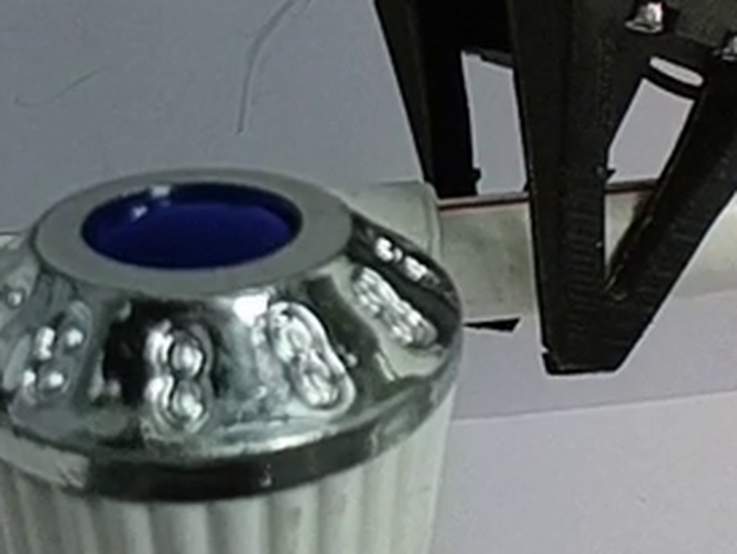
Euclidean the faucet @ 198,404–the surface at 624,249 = 12.6 centimeters.
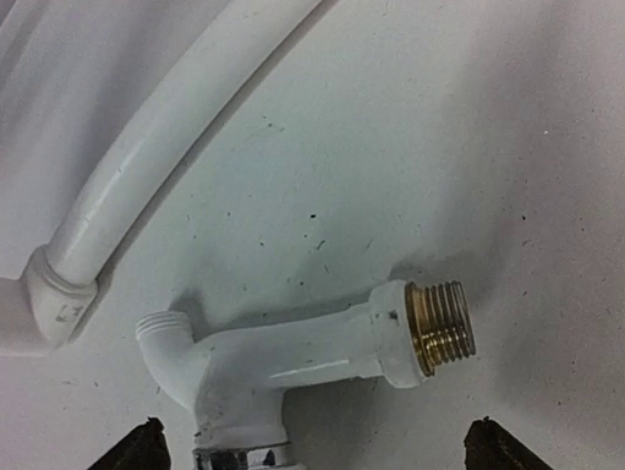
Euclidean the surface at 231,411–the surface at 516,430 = 8.2 centimeters.
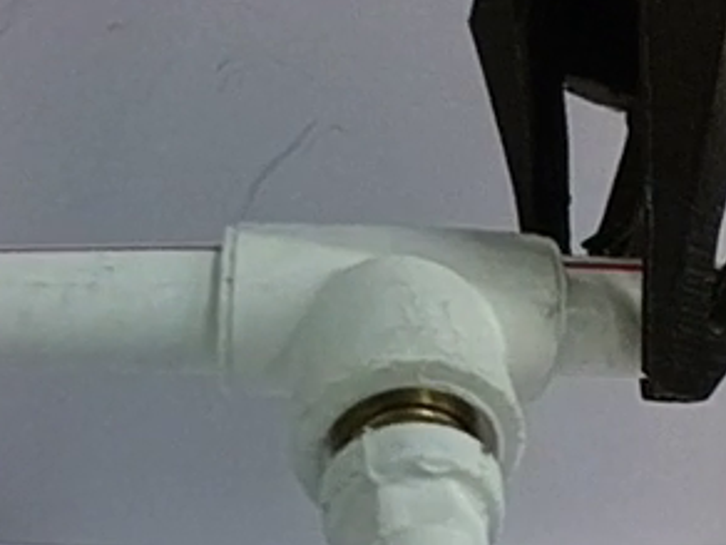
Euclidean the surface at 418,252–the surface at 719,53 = 6.4 centimeters.
